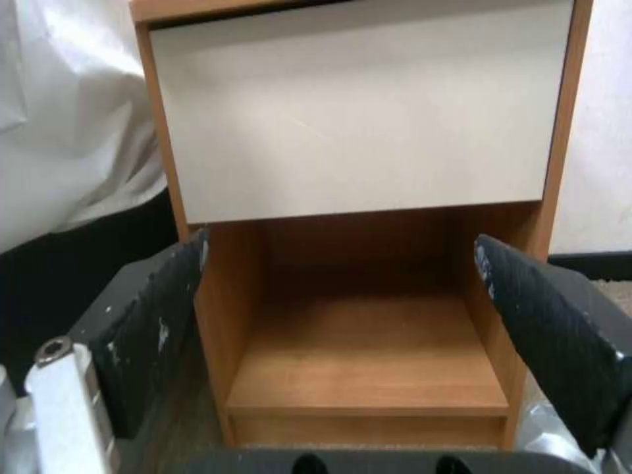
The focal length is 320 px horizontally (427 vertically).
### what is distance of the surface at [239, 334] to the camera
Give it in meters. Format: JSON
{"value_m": 0.516}

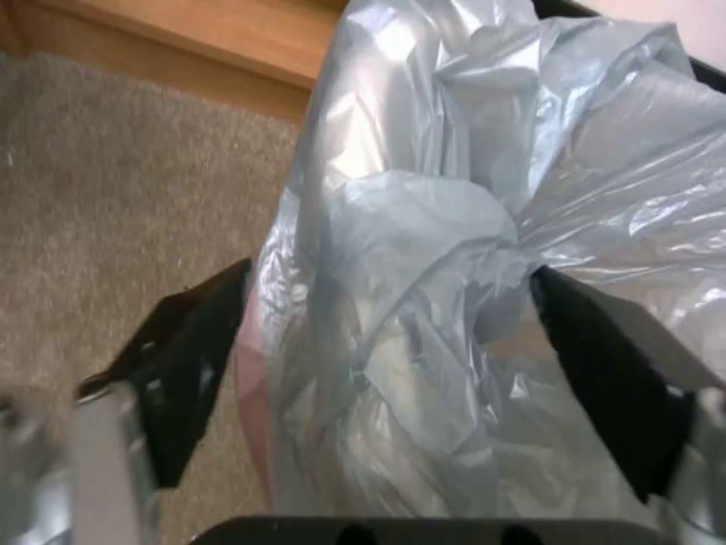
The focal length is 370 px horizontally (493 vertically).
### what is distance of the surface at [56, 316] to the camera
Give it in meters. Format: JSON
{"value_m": 0.326}

